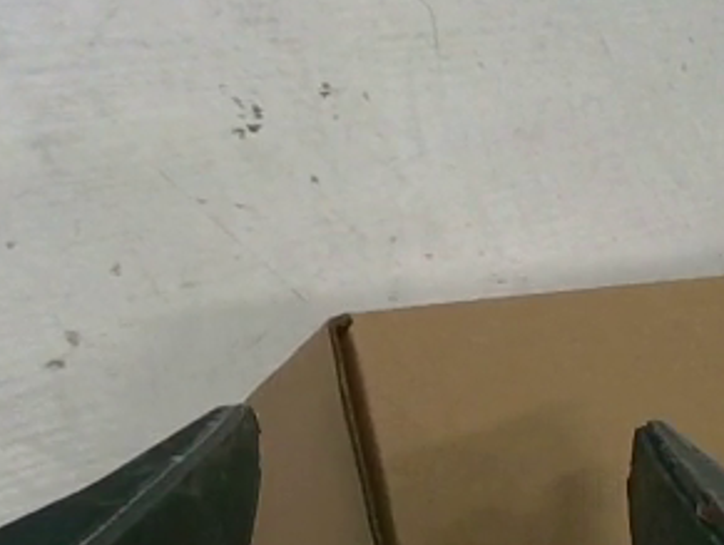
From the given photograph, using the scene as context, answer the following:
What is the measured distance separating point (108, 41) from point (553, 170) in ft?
0.440

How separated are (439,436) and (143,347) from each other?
0.347ft

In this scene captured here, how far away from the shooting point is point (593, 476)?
0.514 feet

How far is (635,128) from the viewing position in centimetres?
32.5

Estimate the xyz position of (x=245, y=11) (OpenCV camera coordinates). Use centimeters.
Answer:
(-3.1, -7.1, 27.7)

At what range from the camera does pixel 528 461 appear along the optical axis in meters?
0.153

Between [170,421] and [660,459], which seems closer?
[660,459]

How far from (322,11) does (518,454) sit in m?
0.173

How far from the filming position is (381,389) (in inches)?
5.81

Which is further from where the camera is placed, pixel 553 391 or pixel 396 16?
pixel 396 16

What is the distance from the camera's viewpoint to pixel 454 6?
30.9 centimetres

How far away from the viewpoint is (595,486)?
0.156 m

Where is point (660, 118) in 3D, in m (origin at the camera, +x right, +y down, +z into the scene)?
(0.104, -0.053, 0.333)

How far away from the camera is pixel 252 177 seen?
0.260m

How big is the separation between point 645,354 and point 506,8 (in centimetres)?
18.0

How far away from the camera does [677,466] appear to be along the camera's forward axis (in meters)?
0.115

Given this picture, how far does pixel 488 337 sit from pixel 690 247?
18.3 centimetres

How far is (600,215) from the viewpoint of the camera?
0.306 metres

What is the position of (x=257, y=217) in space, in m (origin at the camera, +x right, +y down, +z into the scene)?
(-0.026, -0.014, 0.256)

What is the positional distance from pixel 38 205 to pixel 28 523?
0.479ft

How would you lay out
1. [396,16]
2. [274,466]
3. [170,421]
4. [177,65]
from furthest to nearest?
[396,16], [177,65], [170,421], [274,466]

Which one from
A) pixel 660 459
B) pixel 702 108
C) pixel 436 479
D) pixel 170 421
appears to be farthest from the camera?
pixel 702 108

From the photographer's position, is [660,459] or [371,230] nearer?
[660,459]
